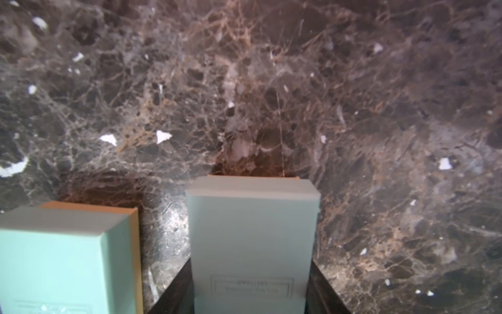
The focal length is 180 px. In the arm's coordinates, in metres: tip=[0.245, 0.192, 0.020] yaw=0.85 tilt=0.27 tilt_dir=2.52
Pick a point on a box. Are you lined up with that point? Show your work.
Box: at (255, 266)
Where the gripper would land: (249, 261)
Offset right in the image ≈ 0.003 m
Offset up in the image ≈ 0.015 m, after correcting for the viewing angle (in raw pixels, the point is below the landing spot)
Image right, in the arm's axes = (cos(yaw), sin(yaw)) = (cos(0.85), sin(0.85)) = (0.660, 0.751)
Image up, in the arm's axes = (-sin(yaw), cos(yaw)) = (-0.751, 0.660)
Move = offset right · image right + offset up · image up = 0.003 · (0.660, 0.751) + 0.015 · (-0.751, 0.660) = (-0.009, 0.012) m
Goal = tip + move = (0.245, 0.192) + (-0.009, 0.012) = (0.236, 0.204) m
Length of the move = √((-0.009)² + 0.012²) = 0.015 m
Lined up (within 0.02 m)? 0.015 < 0.02, so yes
